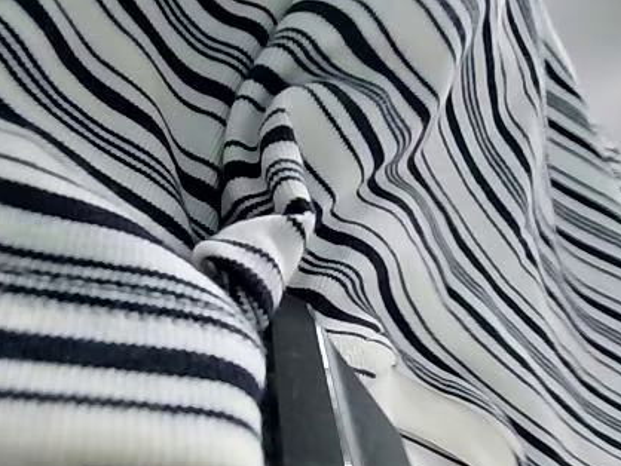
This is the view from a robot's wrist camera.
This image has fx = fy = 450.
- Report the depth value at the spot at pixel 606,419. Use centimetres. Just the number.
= 19.7
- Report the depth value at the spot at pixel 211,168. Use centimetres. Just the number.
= 10.1
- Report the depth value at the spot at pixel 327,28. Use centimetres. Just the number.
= 10.9
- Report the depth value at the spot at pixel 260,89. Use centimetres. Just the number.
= 10.4
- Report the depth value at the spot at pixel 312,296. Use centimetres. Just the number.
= 10.6
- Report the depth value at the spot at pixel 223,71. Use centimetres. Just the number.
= 10.8
